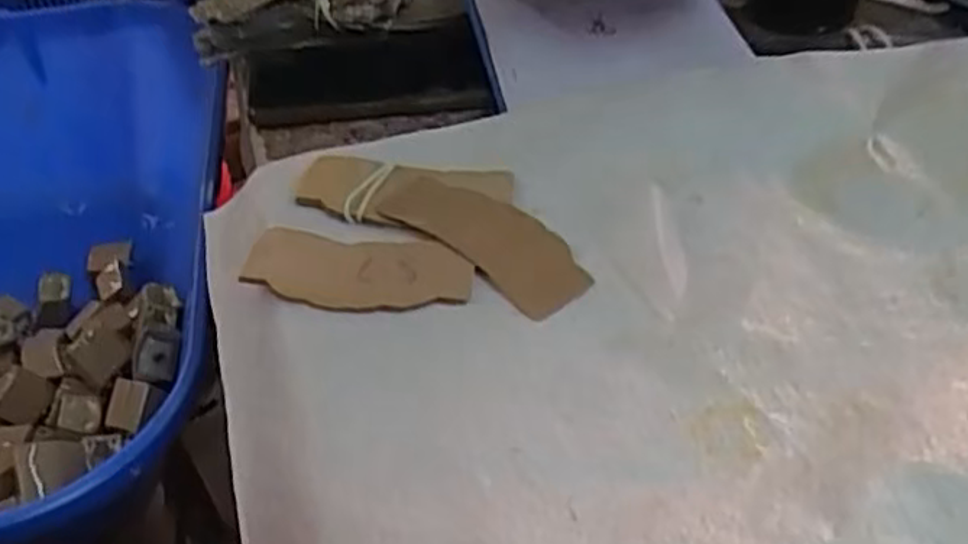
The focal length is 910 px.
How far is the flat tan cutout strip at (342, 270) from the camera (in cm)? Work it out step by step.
Opposite edges: (243, 264), (472, 283)
Real size ≈ 11.0 cm
Size in pixels = √((472 - 243)² + (283 - 264)²) = 230 px
Distance from the camera = focal length · real size / size in pixels = 910 · 11.0 / 230 = 43.5 cm
